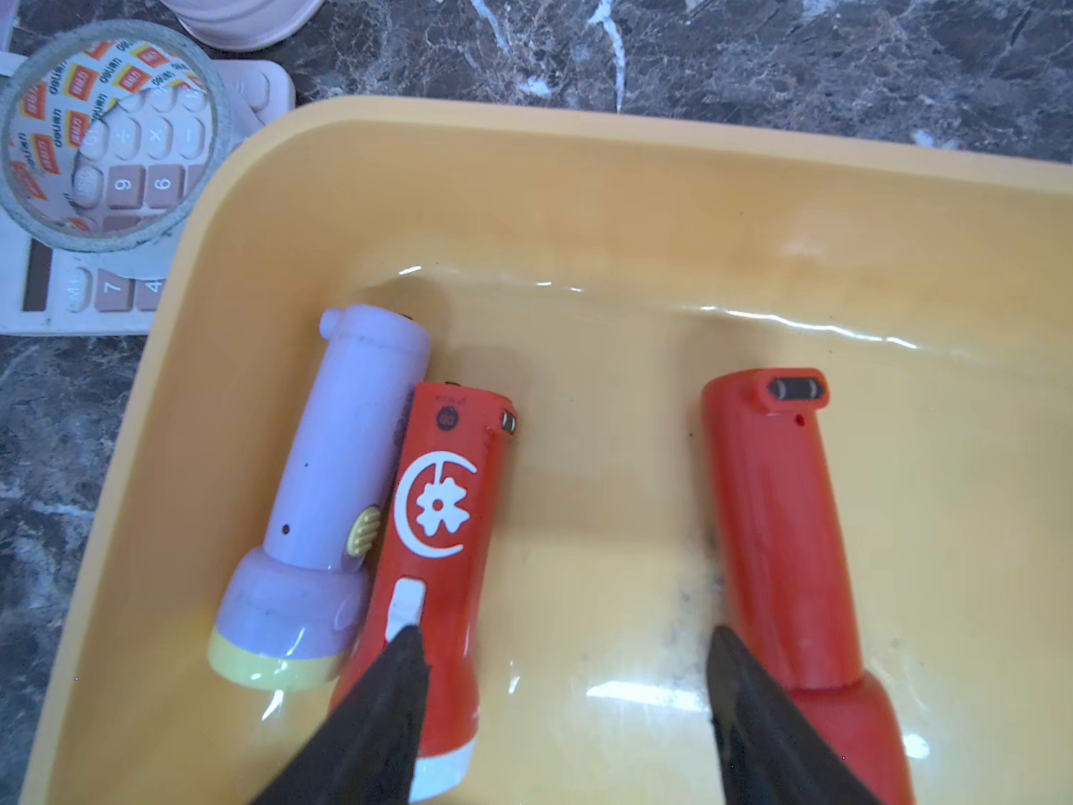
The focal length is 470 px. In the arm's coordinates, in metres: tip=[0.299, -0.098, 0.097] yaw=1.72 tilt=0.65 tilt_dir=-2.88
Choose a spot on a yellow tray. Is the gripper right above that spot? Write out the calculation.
Yellow tray: pixel (634, 148)
Spot straight below the gripper: (586, 567)
Offset right in the image ≈ 0.018 m
Offset up in the image ≈ 0.113 m
Image right, in the arm's axes = (cos(yaw), sin(yaw)) = (cos(1.72), sin(1.72)) = (-0.149, 0.989)
Image up, in the arm's axes = (-sin(yaw), cos(yaw)) = (-0.989, -0.149)
Move = offset right * image right + offset up * image up = 0.018 * (-0.149, 0.989) + 0.113 * (-0.989, -0.149) = (-0.114, 0.001) m
New position = tip + move = (0.299, -0.098) + (-0.114, 0.001) = (0.185, -0.097) m
Length of the move = sqrt((-0.114)^2 + 0.001^2) = 0.114 m
Lined up (within 0.02 m)? 0.114 >= 0.02, so no
